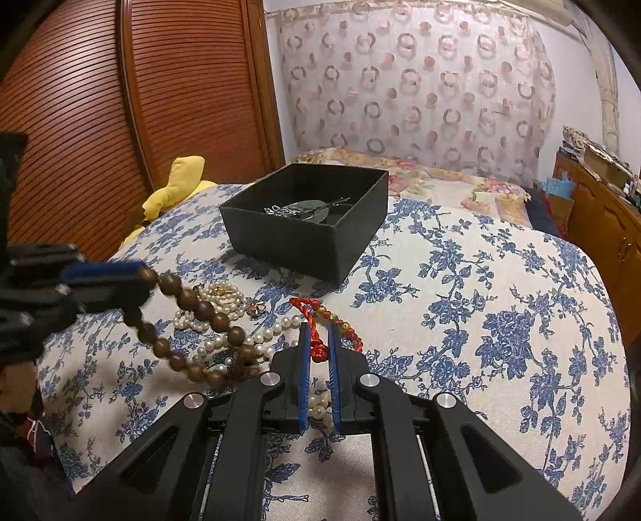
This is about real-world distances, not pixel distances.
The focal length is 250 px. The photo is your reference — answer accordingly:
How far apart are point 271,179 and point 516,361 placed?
300mm

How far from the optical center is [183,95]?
708mm

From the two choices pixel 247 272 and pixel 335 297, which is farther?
pixel 247 272

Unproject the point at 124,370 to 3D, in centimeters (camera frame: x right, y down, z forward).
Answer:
(-17.0, 8.8, 15.2)

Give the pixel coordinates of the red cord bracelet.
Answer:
(317, 345)

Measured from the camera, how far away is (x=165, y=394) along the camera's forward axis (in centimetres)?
13.8

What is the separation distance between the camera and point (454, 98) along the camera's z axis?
1.319m

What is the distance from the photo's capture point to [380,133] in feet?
5.848

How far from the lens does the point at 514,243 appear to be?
0.217 meters

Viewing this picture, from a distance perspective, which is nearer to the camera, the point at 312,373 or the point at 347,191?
the point at 312,373

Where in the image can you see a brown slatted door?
(117, 101)

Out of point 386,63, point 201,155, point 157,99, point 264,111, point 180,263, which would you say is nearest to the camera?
point 180,263

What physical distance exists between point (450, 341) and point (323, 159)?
1.315 meters

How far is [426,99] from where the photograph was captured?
1.434 metres

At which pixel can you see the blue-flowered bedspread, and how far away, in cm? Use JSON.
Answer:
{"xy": [481, 301], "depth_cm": 17.0}

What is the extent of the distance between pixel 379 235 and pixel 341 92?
6.656 feet

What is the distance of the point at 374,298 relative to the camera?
18.9cm

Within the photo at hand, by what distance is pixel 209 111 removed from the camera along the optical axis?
2.823 feet

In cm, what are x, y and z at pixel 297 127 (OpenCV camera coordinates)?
(-19.9, -133.9, 204.1)

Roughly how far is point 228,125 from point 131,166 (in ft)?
1.736
